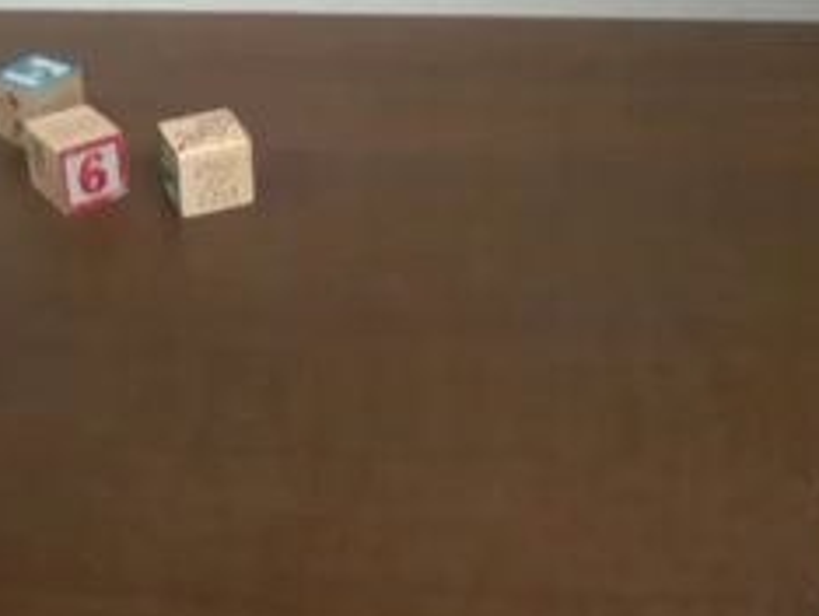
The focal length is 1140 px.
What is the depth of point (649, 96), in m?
0.540
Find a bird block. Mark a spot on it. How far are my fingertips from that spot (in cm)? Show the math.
Where the fingertips would meet: at (284, 560), depth ≈ 9.5 cm
Bird block: at (75, 145), depth ≈ 44.5 cm
Ahead = object depth - fingertip depth = 44.5 - 9.5 = 35.0 cm
Right of the fingertips ≈ -8.3 cm
Down from the fingertips ≈ -3.4 cm
Distance = √(ahead² + right² + down²) = √(35.0² + (-8.3)² + (-3.4)²) = 36.1 cm
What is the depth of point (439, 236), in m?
0.439
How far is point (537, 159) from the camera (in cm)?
48.7
